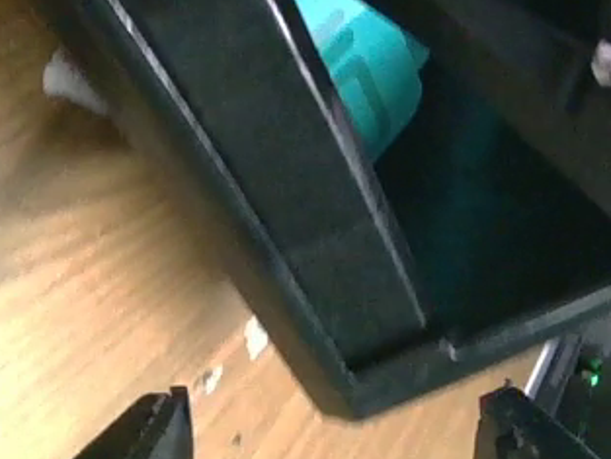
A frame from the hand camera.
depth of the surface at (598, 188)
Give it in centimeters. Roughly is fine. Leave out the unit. 11
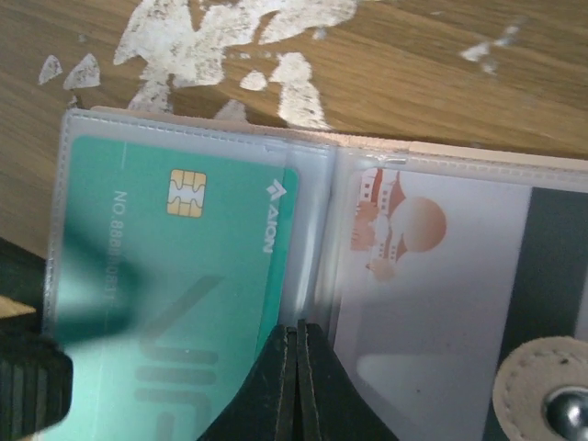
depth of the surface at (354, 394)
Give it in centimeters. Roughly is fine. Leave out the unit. 6
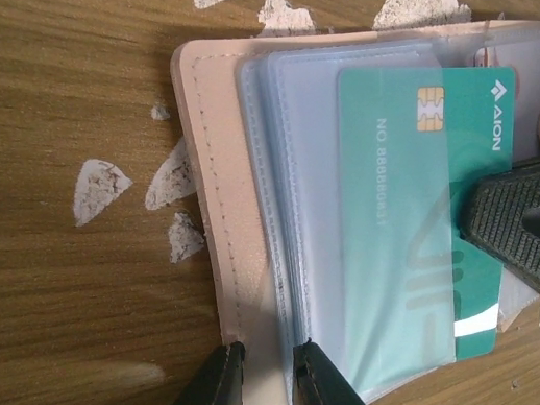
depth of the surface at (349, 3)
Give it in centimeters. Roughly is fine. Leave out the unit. 10
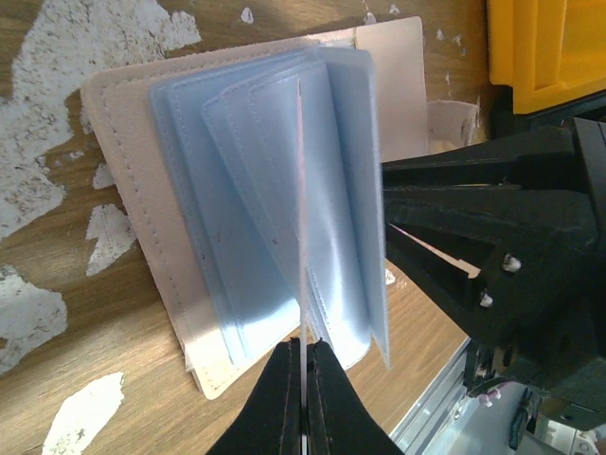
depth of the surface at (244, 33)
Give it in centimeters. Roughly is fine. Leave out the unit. 11
